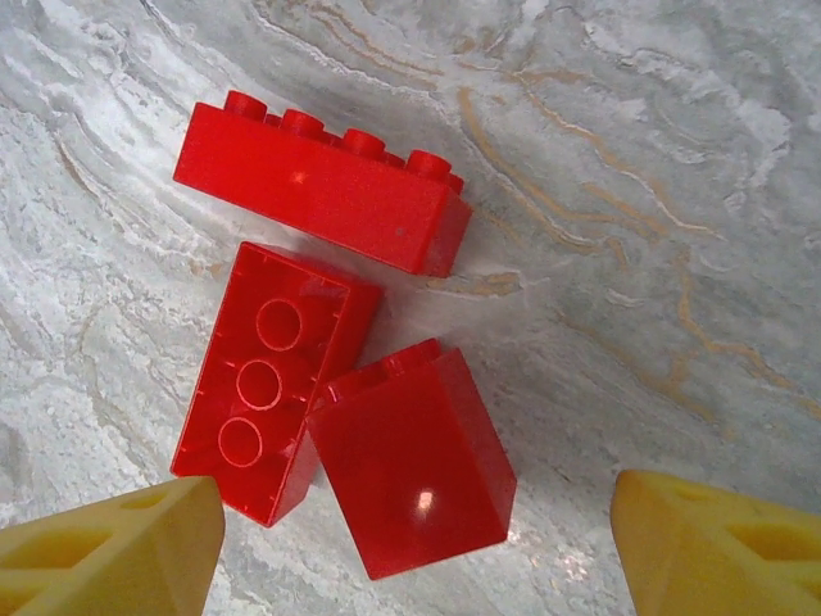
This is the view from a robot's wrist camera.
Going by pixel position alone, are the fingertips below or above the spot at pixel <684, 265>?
below
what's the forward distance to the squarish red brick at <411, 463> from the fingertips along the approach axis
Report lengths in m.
approx. 0.010 metres
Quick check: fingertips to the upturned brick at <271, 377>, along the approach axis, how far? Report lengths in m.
approx. 0.037 metres
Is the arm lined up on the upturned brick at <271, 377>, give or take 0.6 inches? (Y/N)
N
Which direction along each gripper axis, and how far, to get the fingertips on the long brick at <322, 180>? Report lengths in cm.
2.0 centimetres to the left; 5.1 centimetres up; 3.8 centimetres forward
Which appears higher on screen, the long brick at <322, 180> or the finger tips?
the long brick at <322, 180>
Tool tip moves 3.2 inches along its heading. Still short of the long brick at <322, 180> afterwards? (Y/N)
N
